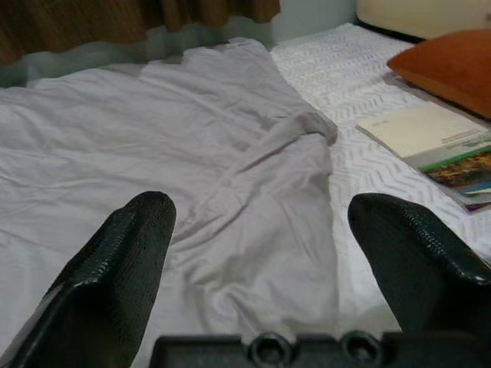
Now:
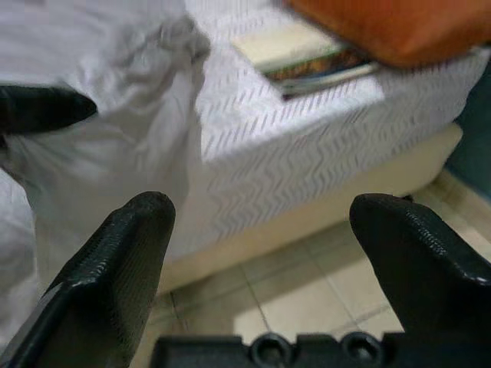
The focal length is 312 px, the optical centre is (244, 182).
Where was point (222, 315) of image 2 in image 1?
out of view
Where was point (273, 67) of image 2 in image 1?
[431, 162]
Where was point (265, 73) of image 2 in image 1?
[424, 171]
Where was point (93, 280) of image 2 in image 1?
on the gripper
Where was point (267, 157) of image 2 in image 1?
hidden
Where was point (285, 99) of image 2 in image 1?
[470, 208]
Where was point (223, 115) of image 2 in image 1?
hidden
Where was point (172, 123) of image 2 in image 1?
[336, 240]
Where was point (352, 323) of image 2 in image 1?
out of view
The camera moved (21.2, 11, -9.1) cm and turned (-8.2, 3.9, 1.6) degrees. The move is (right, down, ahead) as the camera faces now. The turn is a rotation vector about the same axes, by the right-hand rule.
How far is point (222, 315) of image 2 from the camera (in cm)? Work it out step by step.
Same point in image 1: out of view, so can't triangulate
Depth by eye ≈ 76.3 cm
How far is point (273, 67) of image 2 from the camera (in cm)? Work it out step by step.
Same point in image 1: (431, 162)
Lens distortion: small
With the camera's turn undone = (431, 162) rotated by (8.2, -3.9, -1.6) degrees = (405, 113)
Parallax in x = 405 - 273 = 132 px
Pixels from centre = 405 - 244 = 161 px
Depth = (focal length × move right - pixels from centre × move ahead) / parallax = (312 × 21.2 - 161 × (-9.1)) / 132 = (6614.4 - (-1465.1)) / 132 = 8079.5 / 132 = 61.2 cm
